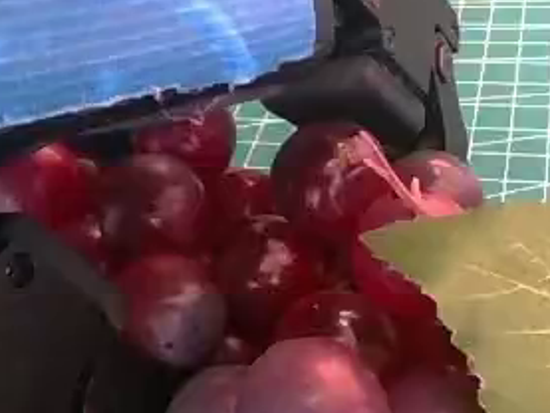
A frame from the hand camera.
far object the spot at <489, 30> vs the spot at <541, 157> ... The spot at <489, 30>.
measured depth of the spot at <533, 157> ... 19.0 centimeters.
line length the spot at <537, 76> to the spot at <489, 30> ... 2.8 centimeters.
